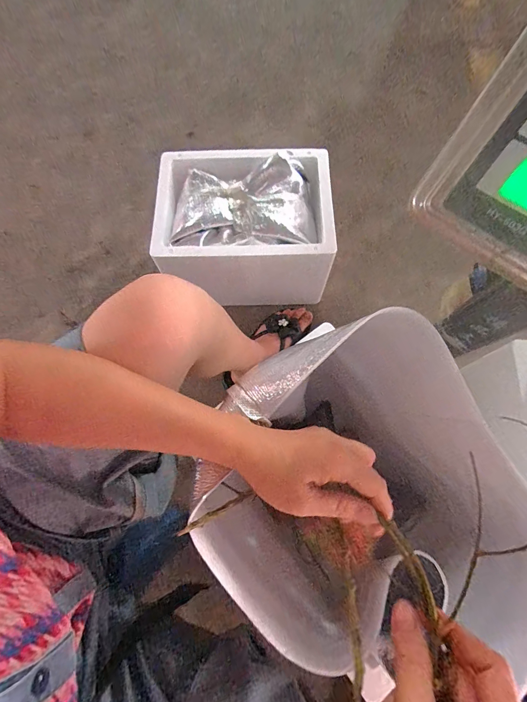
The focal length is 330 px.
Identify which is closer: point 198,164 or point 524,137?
point 524,137

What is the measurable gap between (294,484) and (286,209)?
565 mm

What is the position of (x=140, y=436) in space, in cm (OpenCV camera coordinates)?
(-10.2, 7.1, 27.6)

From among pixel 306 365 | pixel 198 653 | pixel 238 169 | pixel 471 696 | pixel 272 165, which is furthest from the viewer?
pixel 238 169

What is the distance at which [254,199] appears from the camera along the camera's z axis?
66.8 cm

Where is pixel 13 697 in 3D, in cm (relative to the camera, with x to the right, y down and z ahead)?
(-13.6, 18.9, 18.2)

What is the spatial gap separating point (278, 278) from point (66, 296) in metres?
0.676

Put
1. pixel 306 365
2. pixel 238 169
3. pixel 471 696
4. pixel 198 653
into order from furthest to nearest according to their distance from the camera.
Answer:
pixel 238 169, pixel 198 653, pixel 306 365, pixel 471 696

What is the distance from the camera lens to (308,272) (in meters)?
0.692

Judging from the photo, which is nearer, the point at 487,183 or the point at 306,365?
the point at 487,183

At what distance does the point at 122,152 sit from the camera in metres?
1.093

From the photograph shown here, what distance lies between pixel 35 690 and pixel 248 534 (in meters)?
0.205

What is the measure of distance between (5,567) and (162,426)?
0.129 m

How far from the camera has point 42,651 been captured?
0.208 metres

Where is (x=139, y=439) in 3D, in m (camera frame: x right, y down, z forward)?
(-0.103, 0.073, 0.277)

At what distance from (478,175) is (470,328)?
0.776ft

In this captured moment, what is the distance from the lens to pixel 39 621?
0.727 ft

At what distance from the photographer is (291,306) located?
81.7 centimetres

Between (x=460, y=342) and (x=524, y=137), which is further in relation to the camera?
(x=460, y=342)

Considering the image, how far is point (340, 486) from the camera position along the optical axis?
27.0 centimetres

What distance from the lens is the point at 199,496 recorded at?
11.25 inches

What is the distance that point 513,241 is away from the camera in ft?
0.662
